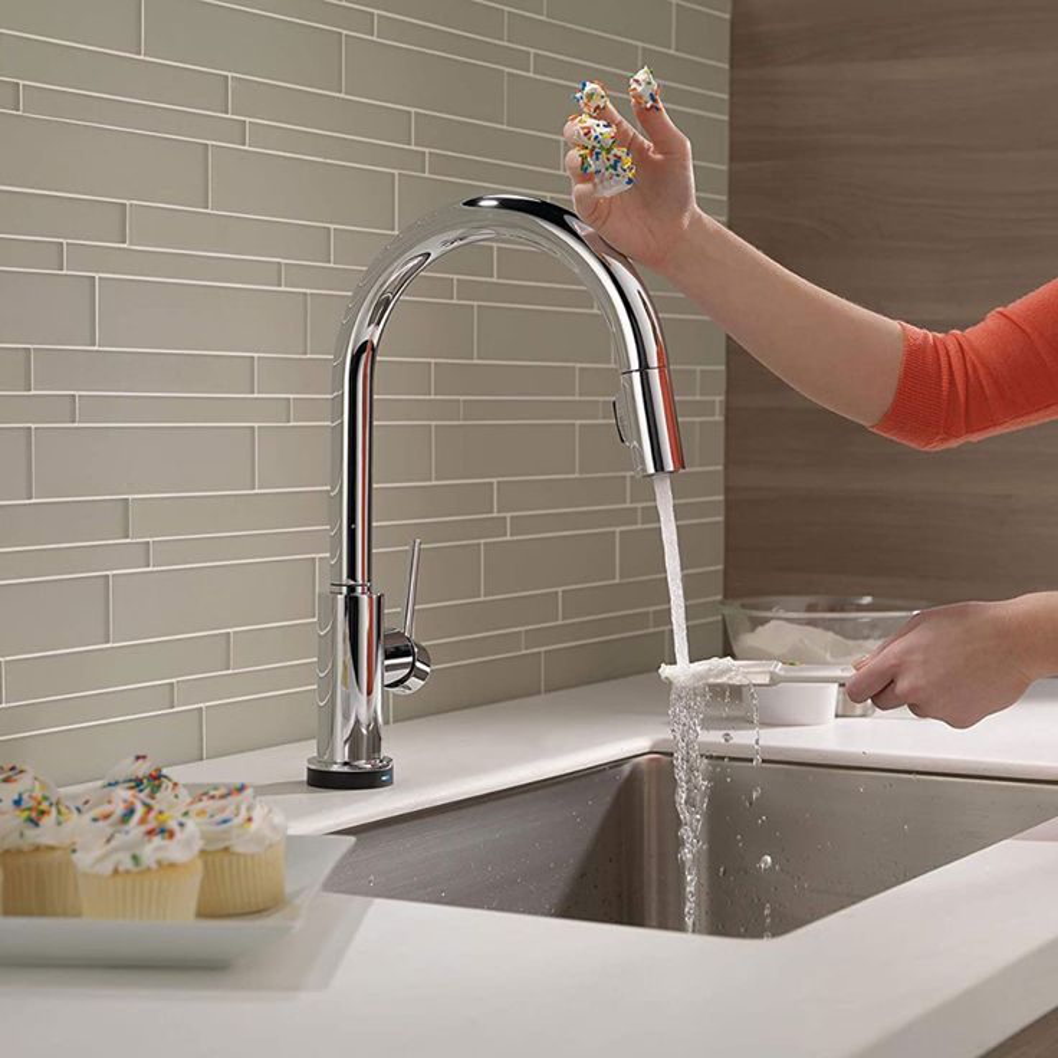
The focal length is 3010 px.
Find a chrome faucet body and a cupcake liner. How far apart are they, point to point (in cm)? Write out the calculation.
Chrome faucet body: pixel (351, 457), depth ≈ 208.3 cm
Cupcake liner: pixel (143, 893), depth ≈ 158.9 cm
Offset across the image ≈ 25.5 cm
Depth offset = 208.3 - 158.9 = 49.4 cm
Total distance = √(offset across the image² + depth offset²) = √(25.5² + 49.4²) = 55.6 cm
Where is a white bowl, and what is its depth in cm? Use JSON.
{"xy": [798, 703], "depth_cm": 238.9}
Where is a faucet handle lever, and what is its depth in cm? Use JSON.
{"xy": [411, 588], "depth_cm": 215.9}
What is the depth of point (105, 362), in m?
2.114
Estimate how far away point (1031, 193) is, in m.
2.709
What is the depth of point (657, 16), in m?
2.757
